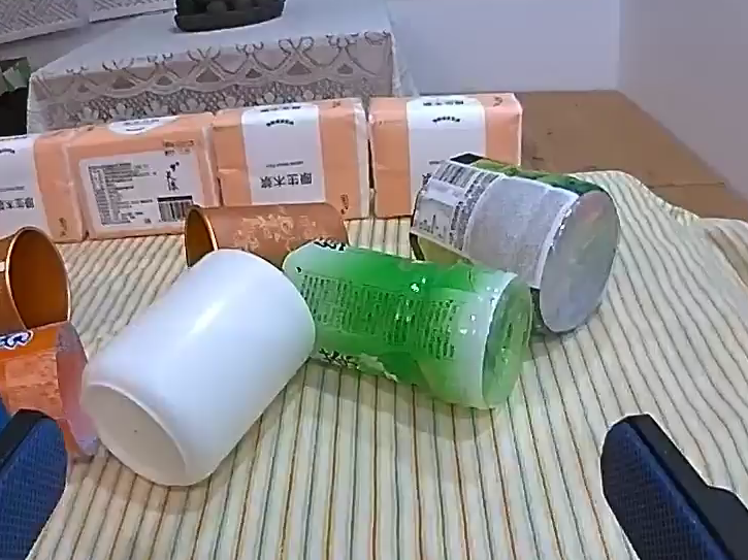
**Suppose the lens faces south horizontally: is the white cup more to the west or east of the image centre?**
East

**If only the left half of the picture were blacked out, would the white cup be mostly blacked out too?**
Yes

